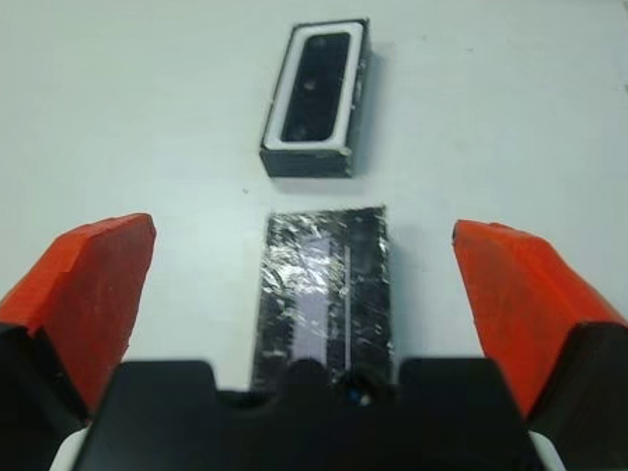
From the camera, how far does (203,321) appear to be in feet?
0.63

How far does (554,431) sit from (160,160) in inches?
9.46

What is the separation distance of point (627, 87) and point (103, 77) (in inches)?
13.22

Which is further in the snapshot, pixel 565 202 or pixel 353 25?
pixel 353 25

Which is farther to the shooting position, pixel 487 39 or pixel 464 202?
pixel 487 39

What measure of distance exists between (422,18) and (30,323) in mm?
303

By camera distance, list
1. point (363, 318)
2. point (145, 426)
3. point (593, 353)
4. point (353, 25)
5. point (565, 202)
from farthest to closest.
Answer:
point (353, 25) > point (565, 202) > point (363, 318) > point (593, 353) > point (145, 426)

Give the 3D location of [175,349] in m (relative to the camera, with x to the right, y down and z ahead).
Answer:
(-0.063, 0.052, 0.188)

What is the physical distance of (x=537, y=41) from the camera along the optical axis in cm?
26.9

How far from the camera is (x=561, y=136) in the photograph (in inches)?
8.88

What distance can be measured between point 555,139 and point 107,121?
271mm

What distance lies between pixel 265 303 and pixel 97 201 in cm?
13.8

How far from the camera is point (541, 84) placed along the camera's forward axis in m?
0.25

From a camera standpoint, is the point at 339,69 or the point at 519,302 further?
the point at 339,69

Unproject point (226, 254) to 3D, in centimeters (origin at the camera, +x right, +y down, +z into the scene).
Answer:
(-4.4, 1.0, 21.2)

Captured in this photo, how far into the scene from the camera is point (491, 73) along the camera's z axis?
0.26 metres

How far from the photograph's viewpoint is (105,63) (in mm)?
324

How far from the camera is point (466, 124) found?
24.0 centimetres

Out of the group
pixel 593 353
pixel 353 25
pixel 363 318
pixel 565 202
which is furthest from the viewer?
pixel 353 25

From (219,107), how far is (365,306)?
178 millimetres

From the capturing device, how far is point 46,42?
13.99 inches

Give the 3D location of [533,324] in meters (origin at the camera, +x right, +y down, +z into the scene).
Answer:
(0.044, 0.018, 0.085)

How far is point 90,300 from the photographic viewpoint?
88 mm
